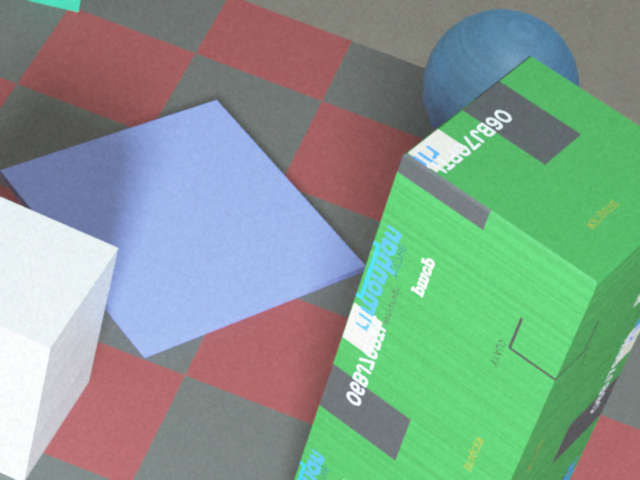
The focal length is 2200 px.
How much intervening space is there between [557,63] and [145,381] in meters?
0.226

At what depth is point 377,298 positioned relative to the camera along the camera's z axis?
2.197 ft

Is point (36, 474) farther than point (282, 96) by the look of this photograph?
No

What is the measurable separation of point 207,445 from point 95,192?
13.0cm

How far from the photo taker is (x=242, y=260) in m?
0.873

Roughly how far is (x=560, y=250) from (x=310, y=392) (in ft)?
0.772

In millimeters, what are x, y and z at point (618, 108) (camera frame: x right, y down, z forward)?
(327, -144, 2408)

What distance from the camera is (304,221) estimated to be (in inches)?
35.30

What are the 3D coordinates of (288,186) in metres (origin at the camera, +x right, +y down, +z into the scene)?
(-0.013, -0.022, 0.909)

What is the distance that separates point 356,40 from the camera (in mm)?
2392

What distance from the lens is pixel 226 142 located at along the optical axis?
0.920 m

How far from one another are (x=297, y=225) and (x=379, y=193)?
0.047m

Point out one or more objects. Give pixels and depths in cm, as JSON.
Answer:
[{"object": "tile", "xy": [187, 224], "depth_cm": 88.1}]

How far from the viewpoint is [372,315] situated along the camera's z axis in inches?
26.56

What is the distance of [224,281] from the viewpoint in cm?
86.3

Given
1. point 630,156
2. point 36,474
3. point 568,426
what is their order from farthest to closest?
1. point 36,474
2. point 568,426
3. point 630,156

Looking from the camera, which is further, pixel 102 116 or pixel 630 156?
pixel 102 116

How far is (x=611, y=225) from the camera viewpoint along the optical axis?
0.631 metres
